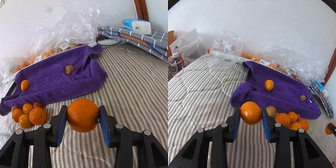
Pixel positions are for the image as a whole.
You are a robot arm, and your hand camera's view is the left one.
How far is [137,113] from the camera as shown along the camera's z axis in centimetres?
14.1

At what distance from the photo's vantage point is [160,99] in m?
0.140

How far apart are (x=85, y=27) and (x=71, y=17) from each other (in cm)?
11.4

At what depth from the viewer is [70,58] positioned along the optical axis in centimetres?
34.9

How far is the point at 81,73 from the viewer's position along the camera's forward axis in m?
0.257

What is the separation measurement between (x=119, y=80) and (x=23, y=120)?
23.9 cm

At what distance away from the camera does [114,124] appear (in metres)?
0.079

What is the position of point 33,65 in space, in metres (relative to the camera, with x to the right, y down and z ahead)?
(-0.226, -0.081, 0.377)

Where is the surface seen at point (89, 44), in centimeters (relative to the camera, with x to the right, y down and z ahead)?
(2.1, -15.1, 34.6)

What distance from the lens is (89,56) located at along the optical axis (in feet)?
0.892

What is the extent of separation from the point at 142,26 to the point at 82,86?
1.103 feet

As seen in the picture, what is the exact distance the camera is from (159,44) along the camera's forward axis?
0.613 ft

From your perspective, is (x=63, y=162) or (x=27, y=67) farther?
(x=27, y=67)

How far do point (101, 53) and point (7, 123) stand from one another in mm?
403

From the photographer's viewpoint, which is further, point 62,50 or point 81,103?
point 62,50

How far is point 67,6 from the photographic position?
374 millimetres

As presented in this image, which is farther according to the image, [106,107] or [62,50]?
[62,50]
